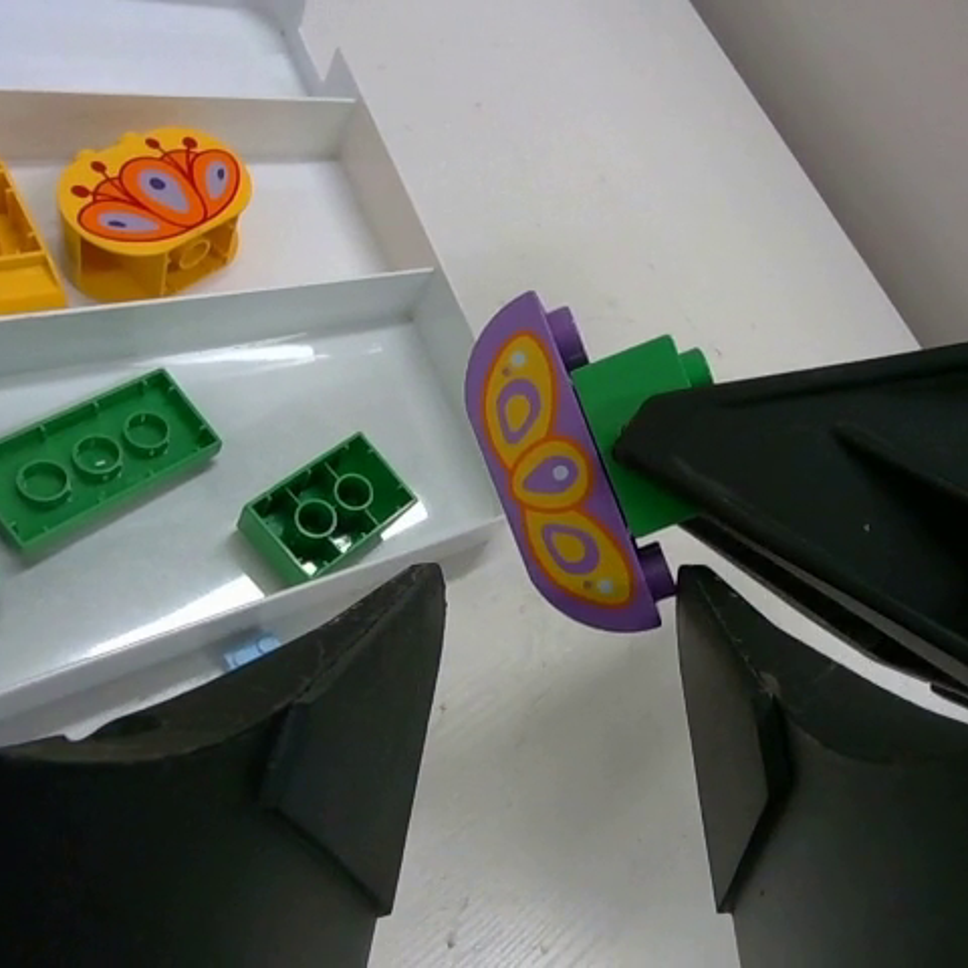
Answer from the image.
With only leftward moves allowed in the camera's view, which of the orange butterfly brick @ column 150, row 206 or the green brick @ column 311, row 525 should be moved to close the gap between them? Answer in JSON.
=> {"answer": "the green brick"}
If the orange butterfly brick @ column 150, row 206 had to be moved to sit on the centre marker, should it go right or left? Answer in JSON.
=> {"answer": "right"}
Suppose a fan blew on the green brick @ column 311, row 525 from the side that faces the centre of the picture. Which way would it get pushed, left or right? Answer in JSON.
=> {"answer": "left"}
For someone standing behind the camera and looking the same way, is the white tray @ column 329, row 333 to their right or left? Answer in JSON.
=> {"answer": "left"}
